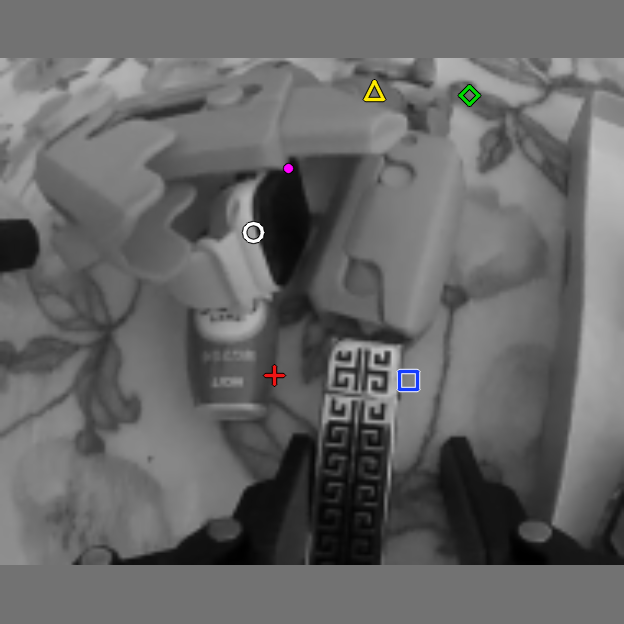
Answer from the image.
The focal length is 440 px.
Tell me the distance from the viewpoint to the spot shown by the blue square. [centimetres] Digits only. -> 12.8
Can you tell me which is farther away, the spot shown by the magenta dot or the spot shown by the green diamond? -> spot shown by the green diamond
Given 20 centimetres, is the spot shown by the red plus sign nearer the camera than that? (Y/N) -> Y.
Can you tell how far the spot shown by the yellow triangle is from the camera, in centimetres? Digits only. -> 12.9
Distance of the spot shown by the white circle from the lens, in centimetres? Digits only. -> 10.9
